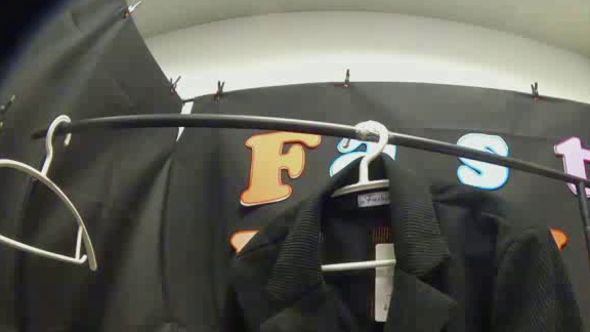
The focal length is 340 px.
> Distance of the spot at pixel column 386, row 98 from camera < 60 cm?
No
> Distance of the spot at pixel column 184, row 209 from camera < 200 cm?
Yes
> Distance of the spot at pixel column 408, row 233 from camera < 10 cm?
No
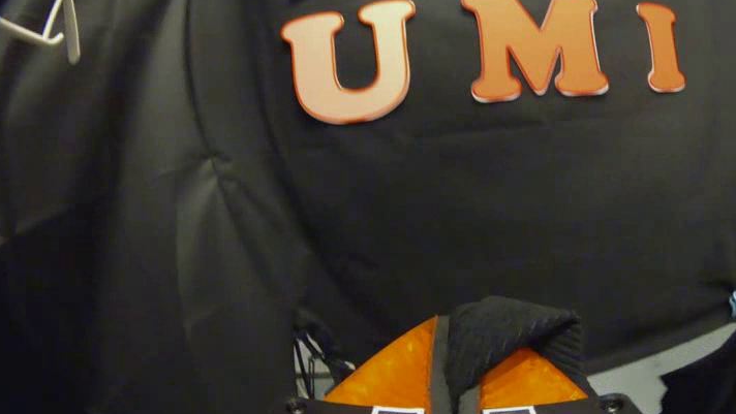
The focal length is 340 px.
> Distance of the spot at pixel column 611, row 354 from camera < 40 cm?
No
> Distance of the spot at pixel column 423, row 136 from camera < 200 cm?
Yes
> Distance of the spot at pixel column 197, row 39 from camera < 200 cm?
Yes
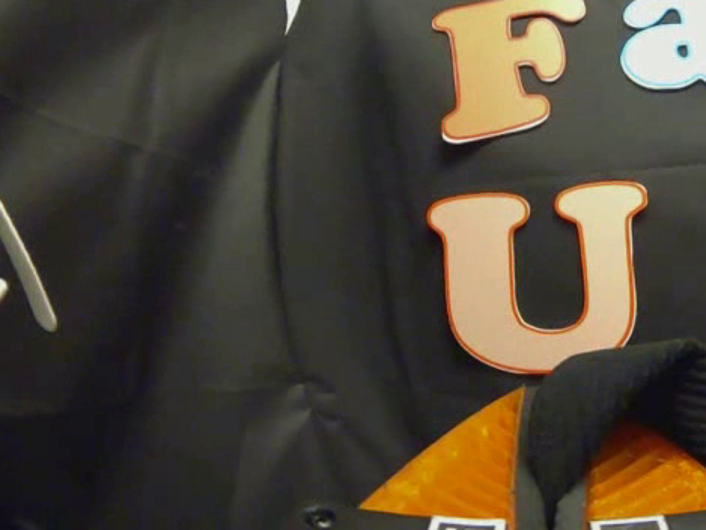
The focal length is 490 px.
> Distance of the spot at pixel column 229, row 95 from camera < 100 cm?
Yes
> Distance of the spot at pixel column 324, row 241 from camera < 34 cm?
No
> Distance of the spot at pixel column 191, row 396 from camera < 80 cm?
Yes
